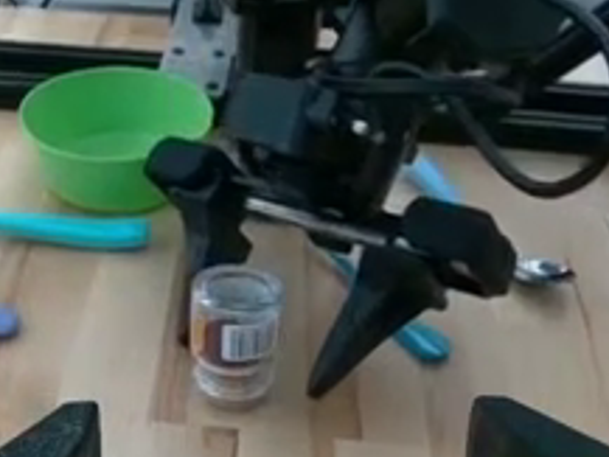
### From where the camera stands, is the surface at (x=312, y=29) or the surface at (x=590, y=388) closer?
Comparing the surface at (x=312, y=29) with the surface at (x=590, y=388), the nearer to the camera is the surface at (x=590, y=388).

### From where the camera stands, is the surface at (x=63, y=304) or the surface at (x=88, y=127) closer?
Comparing the surface at (x=63, y=304) with the surface at (x=88, y=127), the nearer to the camera is the surface at (x=63, y=304).

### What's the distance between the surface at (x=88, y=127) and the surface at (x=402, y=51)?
The distance separating the surface at (x=88, y=127) and the surface at (x=402, y=51) is roughly 249 millimeters.

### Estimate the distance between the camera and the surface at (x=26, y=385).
The surface at (x=26, y=385) has a depth from the camera of 423 millimeters.

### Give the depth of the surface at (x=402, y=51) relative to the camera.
The surface at (x=402, y=51) sits 422 millimeters from the camera.

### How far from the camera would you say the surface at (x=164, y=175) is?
From the lens, the surface at (x=164, y=175) is about 469 millimeters away.

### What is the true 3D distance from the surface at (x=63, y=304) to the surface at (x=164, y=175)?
Between the surface at (x=63, y=304) and the surface at (x=164, y=175), the distance is 88 millimeters.

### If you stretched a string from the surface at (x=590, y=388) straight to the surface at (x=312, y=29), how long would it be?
The actual distance between the surface at (x=590, y=388) and the surface at (x=312, y=29) is close to 292 millimeters.

